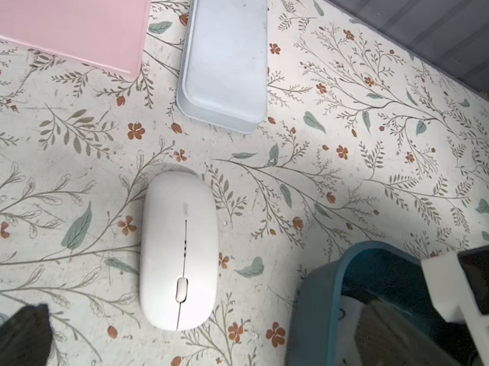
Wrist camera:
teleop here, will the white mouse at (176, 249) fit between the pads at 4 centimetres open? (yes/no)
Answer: No.
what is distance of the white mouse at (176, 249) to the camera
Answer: Approx. 236 millimetres.
